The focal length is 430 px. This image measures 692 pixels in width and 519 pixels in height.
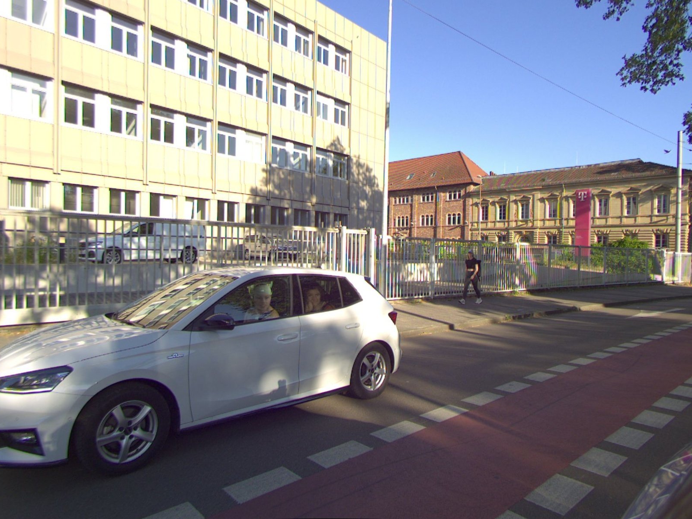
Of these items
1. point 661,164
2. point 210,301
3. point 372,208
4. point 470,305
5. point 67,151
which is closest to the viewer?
point 210,301

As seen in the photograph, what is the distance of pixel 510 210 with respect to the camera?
191 ft

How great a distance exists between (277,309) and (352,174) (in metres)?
36.3

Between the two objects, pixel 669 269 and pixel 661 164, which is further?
pixel 661 164

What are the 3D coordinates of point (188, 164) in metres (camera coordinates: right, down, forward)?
(-10.39, -6.05, 27.86)

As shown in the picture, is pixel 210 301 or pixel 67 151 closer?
pixel 210 301

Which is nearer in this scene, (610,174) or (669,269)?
(669,269)

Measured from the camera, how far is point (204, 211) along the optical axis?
29.7 meters

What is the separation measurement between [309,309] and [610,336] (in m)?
6.72

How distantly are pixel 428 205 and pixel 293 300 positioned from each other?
64232 millimetres

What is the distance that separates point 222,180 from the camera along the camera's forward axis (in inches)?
1164

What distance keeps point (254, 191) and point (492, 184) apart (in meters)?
40.5

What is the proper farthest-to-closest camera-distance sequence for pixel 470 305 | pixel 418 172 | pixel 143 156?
pixel 418 172
pixel 143 156
pixel 470 305

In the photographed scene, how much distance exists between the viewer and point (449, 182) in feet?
211

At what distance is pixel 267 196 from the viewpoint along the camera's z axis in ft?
106

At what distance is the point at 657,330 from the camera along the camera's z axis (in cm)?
945

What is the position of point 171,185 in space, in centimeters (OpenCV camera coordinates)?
(-1117, -452, 2691)

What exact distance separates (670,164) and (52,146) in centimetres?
5689

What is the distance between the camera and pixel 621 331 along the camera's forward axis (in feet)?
30.6

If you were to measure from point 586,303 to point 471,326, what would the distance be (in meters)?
6.52

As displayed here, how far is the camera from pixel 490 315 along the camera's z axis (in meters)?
10.9

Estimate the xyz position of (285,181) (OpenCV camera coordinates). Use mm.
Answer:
(-4824, -6000, 34011)

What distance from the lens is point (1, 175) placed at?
20503mm
